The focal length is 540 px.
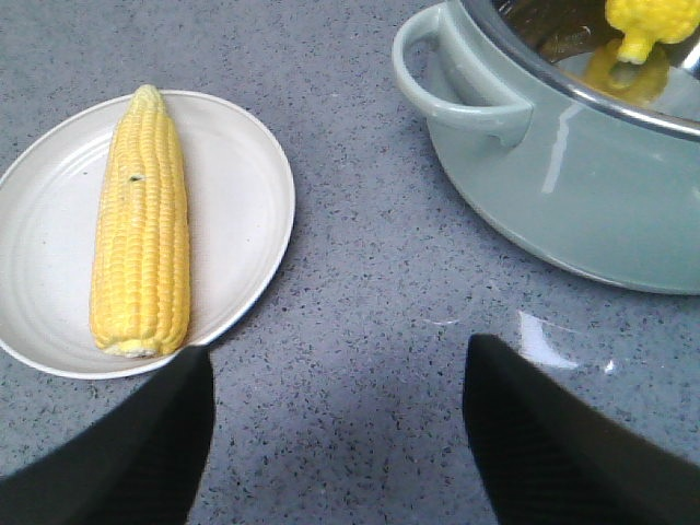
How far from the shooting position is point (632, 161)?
201 mm

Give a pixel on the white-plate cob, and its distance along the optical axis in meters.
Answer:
(140, 224), 0.293 meters

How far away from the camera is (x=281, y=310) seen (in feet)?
1.03

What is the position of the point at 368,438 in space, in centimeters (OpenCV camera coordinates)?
(1.8, 10.1, 27.7)

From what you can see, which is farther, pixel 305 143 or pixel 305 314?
pixel 305 143

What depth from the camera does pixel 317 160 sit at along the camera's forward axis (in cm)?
36.4

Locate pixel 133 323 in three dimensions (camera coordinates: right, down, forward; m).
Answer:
(-0.099, 0.040, 0.270)

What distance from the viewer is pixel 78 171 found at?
1.204 feet

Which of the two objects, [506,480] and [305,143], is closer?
[506,480]

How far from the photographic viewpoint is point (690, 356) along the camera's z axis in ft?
0.91

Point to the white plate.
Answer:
(246, 186)

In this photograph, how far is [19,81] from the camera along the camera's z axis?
435 millimetres

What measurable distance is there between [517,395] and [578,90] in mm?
148

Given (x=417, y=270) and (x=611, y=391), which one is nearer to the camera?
(x=611, y=391)

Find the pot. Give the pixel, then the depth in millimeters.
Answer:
(547,186), 237 millimeters

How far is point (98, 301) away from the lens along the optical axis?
0.28 metres

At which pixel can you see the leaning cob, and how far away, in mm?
(651,24), 276 mm

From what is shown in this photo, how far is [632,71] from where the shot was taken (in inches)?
12.56

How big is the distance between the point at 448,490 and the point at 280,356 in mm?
110

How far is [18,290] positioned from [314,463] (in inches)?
8.01

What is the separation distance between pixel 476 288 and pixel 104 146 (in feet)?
0.86
